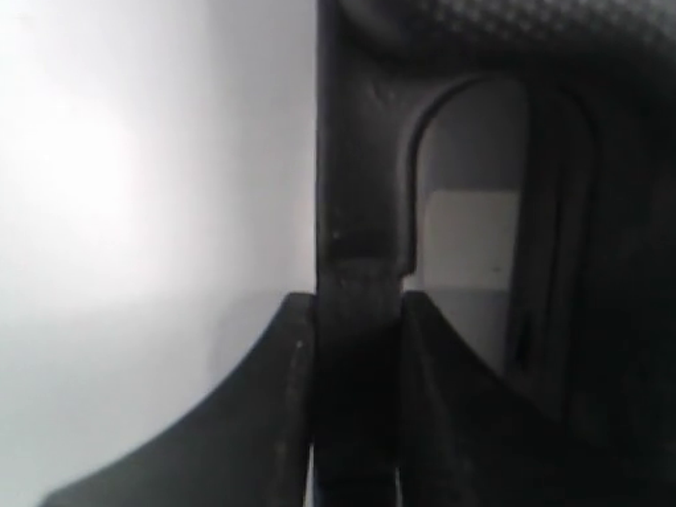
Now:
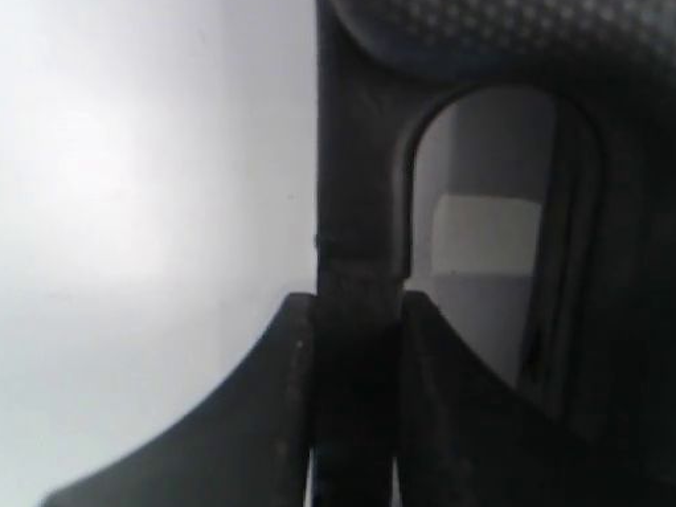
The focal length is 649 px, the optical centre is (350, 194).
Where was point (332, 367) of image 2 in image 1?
moved
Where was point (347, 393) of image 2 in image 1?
moved
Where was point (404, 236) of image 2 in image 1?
moved
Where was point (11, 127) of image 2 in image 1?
out of view
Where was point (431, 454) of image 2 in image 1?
on the gripper
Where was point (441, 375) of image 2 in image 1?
on the gripper
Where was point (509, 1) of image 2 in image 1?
moved
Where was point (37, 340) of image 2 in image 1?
out of view
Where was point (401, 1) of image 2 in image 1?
moved
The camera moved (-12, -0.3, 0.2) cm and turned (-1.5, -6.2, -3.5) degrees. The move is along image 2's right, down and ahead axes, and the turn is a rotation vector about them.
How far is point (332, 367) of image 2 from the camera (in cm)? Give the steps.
In image 1: it moved, so can't triangulate
Depth ≈ 10.4 cm
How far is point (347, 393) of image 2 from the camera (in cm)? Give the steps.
In image 1: it moved, so can't triangulate
Depth ≈ 10.5 cm
